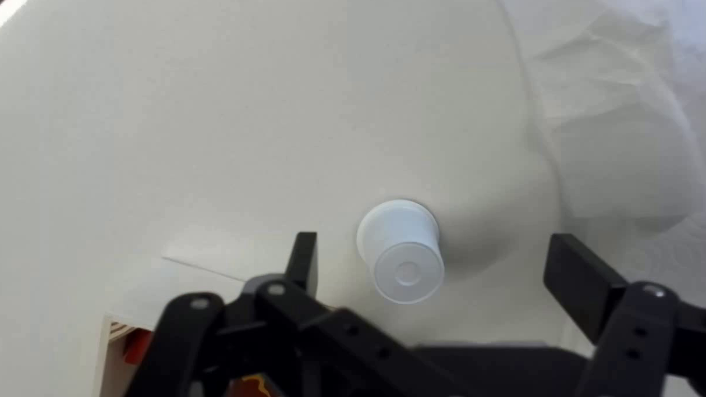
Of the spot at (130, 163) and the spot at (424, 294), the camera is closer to the spot at (424, 294).
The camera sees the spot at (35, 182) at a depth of 0.256 m.
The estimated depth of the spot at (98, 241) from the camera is 0.268 m.
